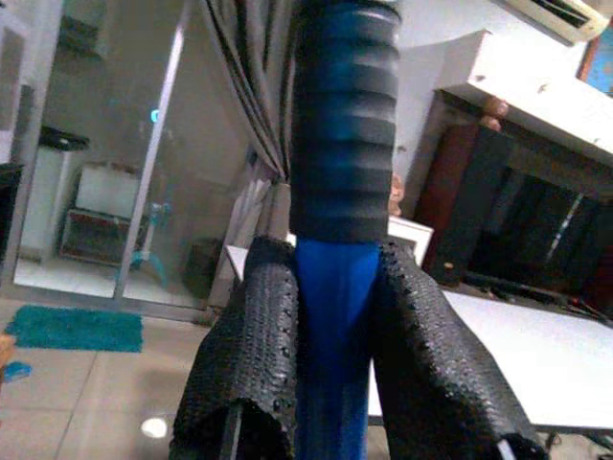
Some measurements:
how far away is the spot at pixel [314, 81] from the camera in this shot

~72 mm.

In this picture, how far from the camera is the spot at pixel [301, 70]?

~74 mm.

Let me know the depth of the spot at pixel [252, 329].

~62 mm.

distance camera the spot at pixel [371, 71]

~75 mm.

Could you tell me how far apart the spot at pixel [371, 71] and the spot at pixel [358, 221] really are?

~29 mm.

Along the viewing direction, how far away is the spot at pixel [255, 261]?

~82 mm.

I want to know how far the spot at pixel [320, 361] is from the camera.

~80 mm.

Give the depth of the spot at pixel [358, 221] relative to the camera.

~75 mm.

